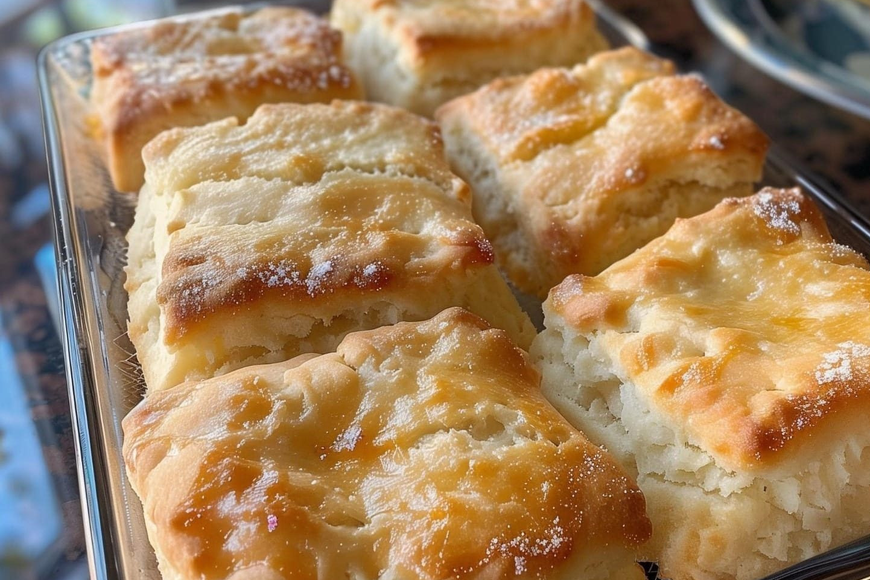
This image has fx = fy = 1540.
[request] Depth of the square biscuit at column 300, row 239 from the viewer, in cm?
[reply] 37.5 centimeters.
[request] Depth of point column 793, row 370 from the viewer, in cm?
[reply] 33.7 centimeters.
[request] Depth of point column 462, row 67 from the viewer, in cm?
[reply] 48.1 centimeters.
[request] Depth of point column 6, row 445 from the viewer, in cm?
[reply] 41.5 centimeters.
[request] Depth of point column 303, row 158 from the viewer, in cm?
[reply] 40.5 centimeters.
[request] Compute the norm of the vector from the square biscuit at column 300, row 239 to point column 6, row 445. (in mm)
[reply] 107 millimeters.
